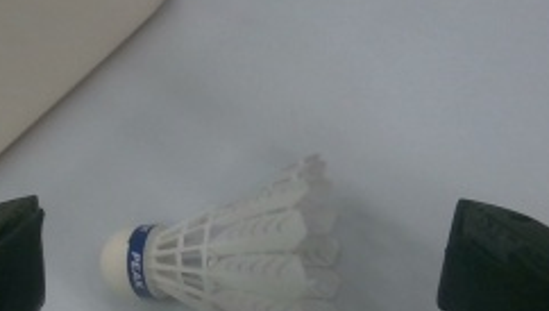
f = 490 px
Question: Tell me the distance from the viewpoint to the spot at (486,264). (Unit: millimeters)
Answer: 87

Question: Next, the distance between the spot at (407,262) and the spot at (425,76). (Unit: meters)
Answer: 0.086

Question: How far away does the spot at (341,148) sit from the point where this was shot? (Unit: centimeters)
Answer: 21.0

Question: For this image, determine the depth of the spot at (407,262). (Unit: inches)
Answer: 7.3

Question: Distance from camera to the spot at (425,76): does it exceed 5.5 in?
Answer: Yes

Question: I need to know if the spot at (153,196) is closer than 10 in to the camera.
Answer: Yes

